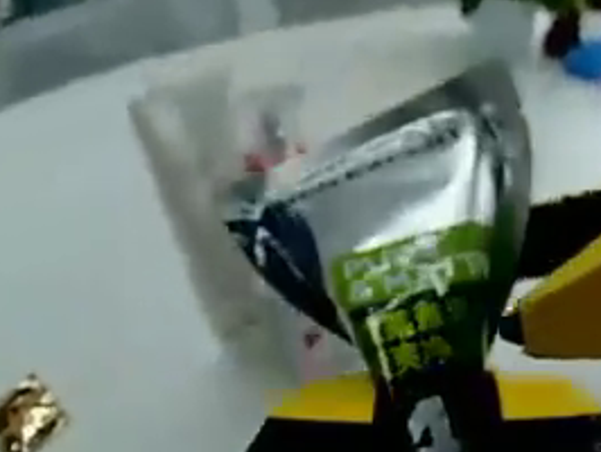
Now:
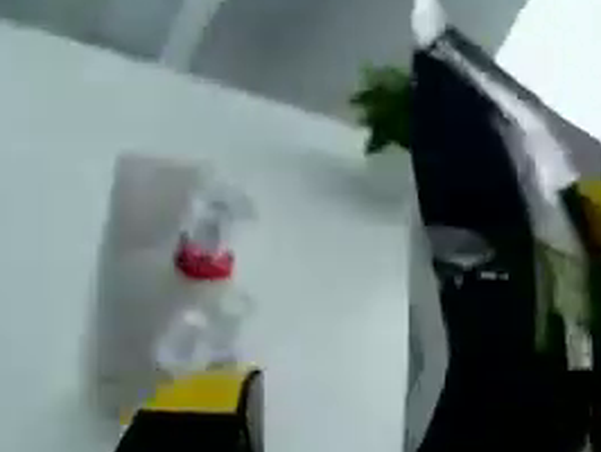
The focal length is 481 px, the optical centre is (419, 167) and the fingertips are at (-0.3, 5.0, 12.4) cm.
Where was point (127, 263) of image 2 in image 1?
[192, 205]
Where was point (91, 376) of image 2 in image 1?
[223, 335]
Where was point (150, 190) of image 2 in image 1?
[177, 126]
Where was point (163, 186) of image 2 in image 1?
[186, 107]
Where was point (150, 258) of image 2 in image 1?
[209, 189]
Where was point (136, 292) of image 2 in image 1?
[217, 228]
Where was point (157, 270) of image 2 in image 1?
[227, 197]
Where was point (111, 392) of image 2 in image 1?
[247, 341]
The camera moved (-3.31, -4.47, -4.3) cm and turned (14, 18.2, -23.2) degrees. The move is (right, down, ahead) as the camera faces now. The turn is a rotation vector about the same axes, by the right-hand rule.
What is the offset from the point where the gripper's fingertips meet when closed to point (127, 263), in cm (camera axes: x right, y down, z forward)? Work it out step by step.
In image 1: (192, 205)
Lens distortion: too large to triangulate
Depth ~ 21.6 cm
Right of the camera ~ -15.4 cm
Down from the camera ~ 5.0 cm
Offset = (right, down, depth) - fingertips = (-15.4, 5.0, 21.6) - (-0.3, 5.0, 12.4) = (-15.1, 0.0, 9.2) cm
Between the fingers? no
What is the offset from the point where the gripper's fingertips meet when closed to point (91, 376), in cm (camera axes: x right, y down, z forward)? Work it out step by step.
In image 1: (223, 335)
Lens distortion: too large to triangulate
Depth ~ 22.7 cm
Right of the camera ~ -20.5 cm
Down from the camera ~ 13.0 cm
Offset = (right, down, depth) - fingertips = (-20.5, 13.0, 22.7) - (-0.3, 5.0, 12.4) = (-20.2, 8.0, 10.3) cm
Between the fingers? no
